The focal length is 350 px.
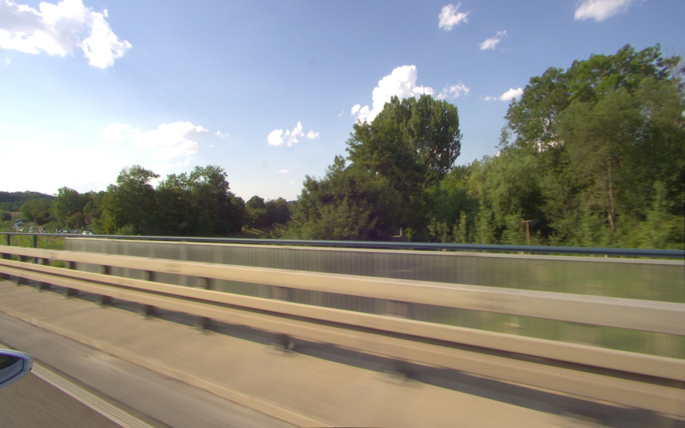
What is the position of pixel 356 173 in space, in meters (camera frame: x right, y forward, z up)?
(1.17, 29.96, 3.91)

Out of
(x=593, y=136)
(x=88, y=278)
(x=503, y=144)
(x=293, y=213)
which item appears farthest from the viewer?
(x=503, y=144)

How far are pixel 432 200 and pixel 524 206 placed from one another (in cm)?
1049

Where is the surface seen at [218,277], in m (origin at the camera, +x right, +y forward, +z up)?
(-2.05, 5.76, -0.90)

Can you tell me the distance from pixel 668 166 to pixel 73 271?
42.0m

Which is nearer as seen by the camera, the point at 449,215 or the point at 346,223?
the point at 346,223

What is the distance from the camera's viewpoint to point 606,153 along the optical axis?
3073 cm

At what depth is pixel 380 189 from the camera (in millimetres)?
28228

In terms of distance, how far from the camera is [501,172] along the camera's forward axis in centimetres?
3893

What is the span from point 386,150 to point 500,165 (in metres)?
14.1

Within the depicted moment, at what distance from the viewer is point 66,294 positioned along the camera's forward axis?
20.1 ft

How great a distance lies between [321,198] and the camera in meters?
26.9

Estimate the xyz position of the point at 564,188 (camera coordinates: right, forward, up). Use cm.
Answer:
(2264, 3570, 312)

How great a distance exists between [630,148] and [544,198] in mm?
9521

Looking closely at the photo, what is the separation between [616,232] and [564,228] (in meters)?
4.37

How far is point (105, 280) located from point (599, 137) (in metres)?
40.1

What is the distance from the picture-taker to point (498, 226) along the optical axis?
41293mm

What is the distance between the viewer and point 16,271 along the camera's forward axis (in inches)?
337

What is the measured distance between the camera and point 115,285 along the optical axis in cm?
503

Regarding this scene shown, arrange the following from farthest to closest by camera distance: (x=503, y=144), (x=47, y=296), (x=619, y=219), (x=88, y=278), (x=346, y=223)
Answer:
(x=503, y=144) → (x=619, y=219) → (x=346, y=223) → (x=47, y=296) → (x=88, y=278)

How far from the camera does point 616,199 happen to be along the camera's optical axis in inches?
1273

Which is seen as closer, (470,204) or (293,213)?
(293,213)
